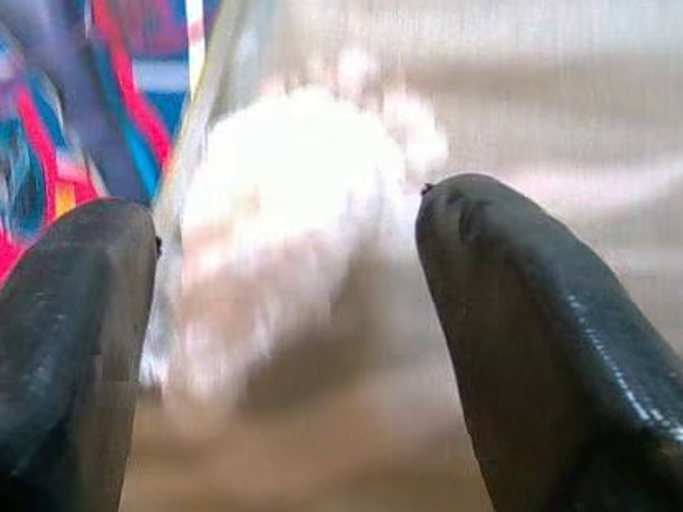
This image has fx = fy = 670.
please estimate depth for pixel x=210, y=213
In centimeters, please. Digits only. 14.2
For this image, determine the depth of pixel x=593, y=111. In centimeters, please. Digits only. 14.3
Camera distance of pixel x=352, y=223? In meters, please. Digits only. 0.137
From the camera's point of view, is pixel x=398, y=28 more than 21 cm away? No.
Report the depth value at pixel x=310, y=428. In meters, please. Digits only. 0.140
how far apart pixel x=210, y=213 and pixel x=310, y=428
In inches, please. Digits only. 2.0
